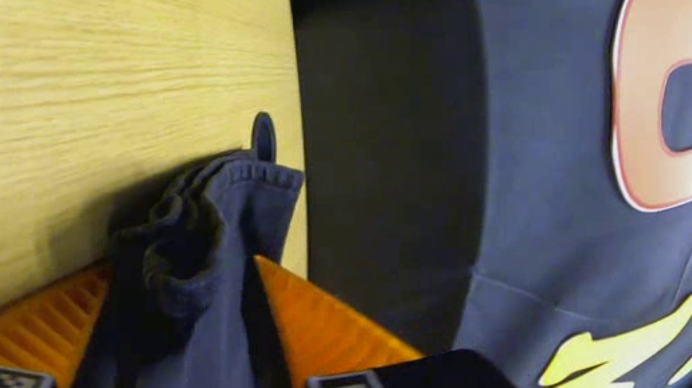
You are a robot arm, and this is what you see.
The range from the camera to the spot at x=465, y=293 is 0.42 metres.
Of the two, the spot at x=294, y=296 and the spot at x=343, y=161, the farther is the spot at x=343, y=161.
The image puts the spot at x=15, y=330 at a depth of 0.08 metres.
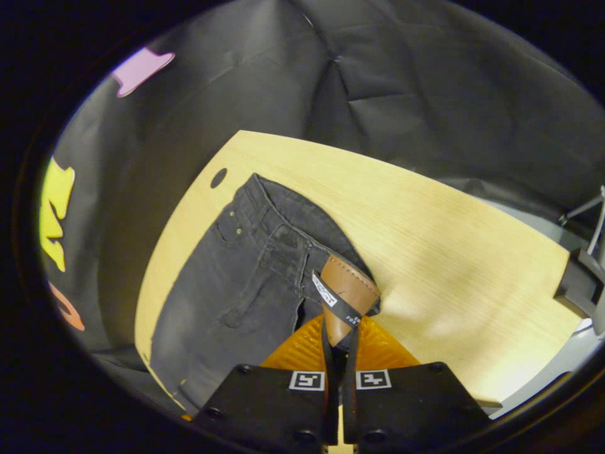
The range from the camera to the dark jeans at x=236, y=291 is 0.25 metres.
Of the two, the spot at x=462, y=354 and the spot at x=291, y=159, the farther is the spot at x=291, y=159.
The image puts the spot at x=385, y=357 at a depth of 0.08 metres.
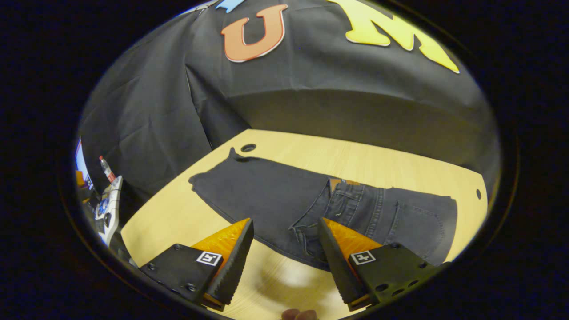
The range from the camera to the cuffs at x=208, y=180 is 0.33 metres.
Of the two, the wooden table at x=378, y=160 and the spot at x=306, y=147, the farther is the spot at x=306, y=147.
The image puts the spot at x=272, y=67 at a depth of 0.33 metres.
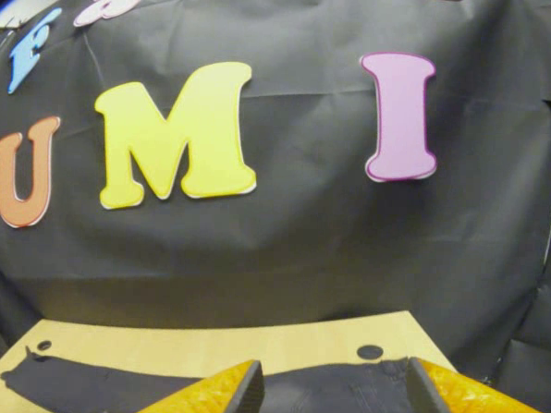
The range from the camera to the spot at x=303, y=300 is 0.63 metres.
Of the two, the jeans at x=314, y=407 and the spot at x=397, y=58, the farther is the spot at x=397, y=58.
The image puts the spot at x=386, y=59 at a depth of 0.54 metres.
